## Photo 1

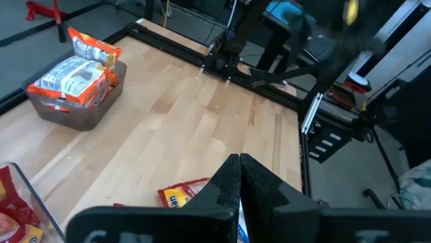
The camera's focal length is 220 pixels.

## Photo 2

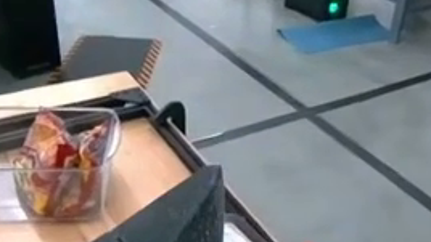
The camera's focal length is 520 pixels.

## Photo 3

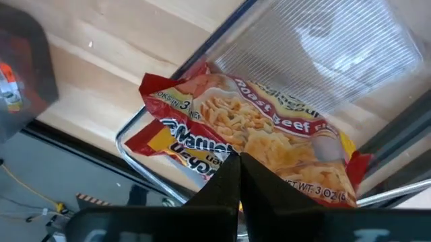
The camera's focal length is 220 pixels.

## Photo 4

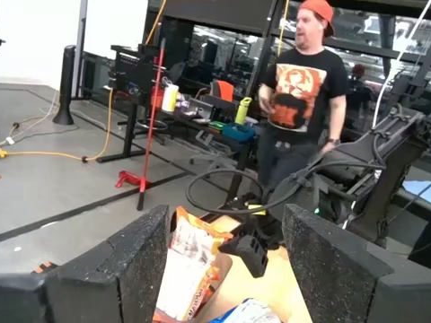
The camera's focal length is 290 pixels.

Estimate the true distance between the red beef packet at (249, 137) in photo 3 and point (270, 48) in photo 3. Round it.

0.1m

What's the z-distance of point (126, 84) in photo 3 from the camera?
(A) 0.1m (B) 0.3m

B

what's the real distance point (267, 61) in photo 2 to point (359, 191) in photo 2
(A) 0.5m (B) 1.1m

B

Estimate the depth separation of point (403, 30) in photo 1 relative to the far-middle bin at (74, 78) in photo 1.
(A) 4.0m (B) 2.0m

B

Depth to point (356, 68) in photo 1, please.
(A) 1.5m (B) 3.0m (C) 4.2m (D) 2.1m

B

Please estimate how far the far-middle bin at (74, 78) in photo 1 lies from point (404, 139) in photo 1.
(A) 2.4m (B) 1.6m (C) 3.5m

C

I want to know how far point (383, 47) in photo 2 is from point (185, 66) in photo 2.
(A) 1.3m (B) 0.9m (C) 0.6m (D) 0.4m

A

